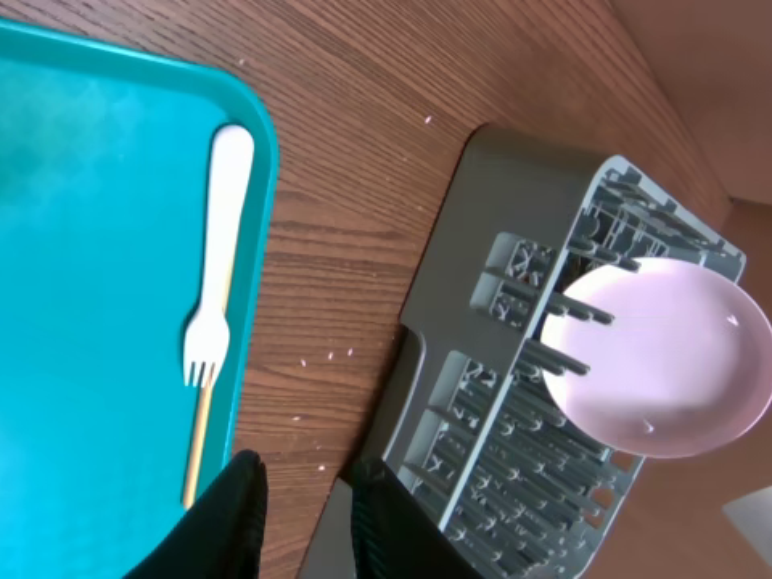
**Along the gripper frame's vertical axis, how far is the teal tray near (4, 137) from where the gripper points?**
Up 1.3 inches

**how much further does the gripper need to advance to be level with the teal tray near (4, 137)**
6.2 inches

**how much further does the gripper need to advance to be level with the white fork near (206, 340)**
7.6 inches

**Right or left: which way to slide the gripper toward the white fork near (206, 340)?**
Left

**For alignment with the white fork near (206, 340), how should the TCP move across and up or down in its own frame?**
Left 2.4 inches, down 3.5 inches

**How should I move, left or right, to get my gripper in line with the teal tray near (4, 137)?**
Left

